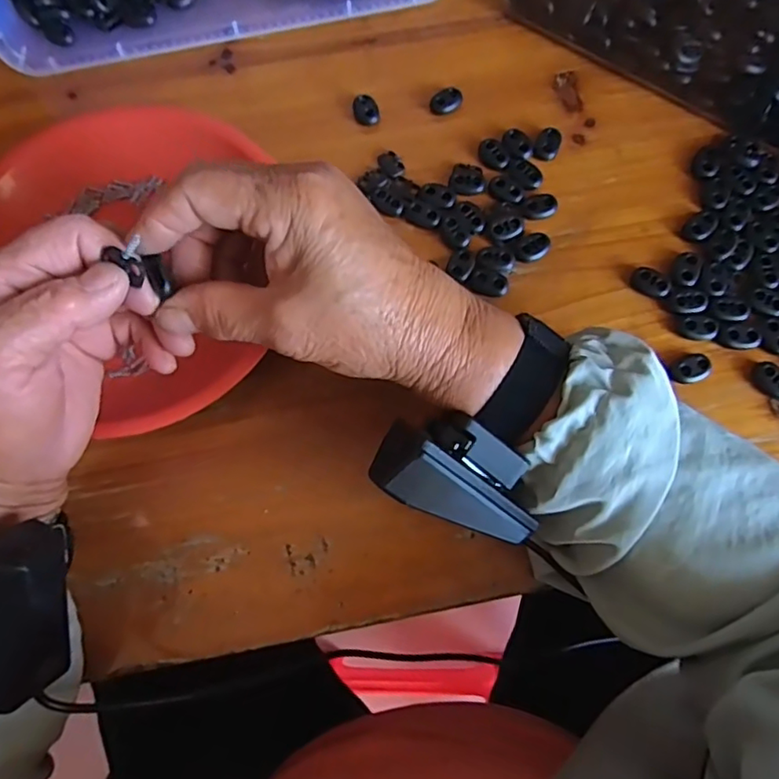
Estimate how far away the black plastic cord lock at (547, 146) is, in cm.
35.3
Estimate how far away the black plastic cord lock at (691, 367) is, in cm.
31.6
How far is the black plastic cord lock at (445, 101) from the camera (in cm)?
36.6
